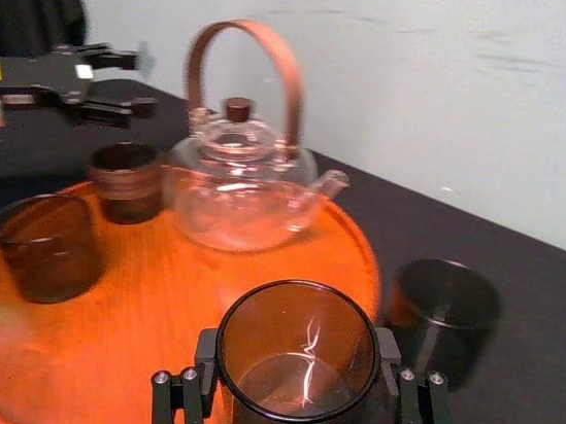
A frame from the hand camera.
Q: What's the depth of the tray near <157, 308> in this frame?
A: around 31.0 cm
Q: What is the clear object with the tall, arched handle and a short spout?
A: It is a transparent teapot with a brown lid knob.
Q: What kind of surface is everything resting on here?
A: Things rest on a dark tabletop next to a pale wall, with some of them on a round orange tray.
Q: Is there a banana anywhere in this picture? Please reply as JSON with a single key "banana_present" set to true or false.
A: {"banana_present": false}
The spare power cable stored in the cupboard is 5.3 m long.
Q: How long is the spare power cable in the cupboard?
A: 5.3 m
